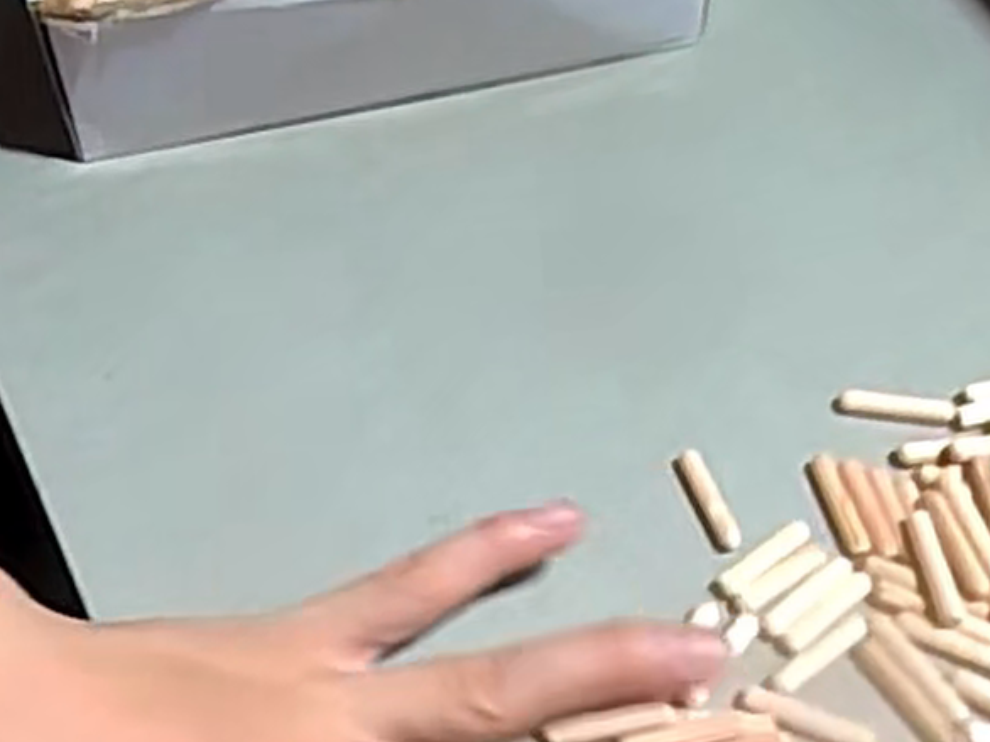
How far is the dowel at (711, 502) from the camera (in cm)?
33.9
